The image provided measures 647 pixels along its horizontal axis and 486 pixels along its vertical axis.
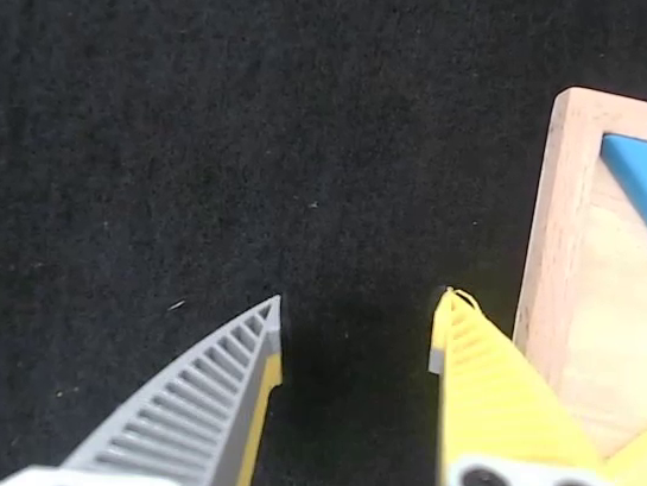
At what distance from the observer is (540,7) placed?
5.70 inches

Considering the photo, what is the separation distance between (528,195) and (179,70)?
9.6 cm

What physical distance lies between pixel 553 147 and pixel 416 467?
0.089 m

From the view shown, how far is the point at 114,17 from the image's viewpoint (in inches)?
5.33

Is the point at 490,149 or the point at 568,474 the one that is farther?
the point at 490,149

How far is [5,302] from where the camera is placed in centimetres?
13.1

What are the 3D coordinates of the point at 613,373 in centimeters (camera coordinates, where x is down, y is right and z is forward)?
(3.3, 7.4, 14.1)

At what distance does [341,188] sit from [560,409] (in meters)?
0.072

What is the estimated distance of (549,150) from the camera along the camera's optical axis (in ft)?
0.465

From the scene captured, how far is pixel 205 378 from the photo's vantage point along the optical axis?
0.099 meters

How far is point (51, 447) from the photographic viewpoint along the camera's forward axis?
131mm

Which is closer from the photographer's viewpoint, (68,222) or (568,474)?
(568,474)

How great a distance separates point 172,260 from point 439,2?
0.318ft

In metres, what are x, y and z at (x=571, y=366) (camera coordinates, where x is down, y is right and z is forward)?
(0.031, 0.063, 0.140)

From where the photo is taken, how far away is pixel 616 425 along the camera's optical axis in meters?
0.141

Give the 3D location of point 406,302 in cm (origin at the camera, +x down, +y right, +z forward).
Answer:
(1.5, 2.1, 13.9)

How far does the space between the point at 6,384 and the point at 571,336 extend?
0.460ft

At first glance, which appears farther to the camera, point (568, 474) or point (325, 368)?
point (325, 368)

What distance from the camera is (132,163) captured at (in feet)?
0.442

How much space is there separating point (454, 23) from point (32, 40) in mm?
108

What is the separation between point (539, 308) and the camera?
137mm
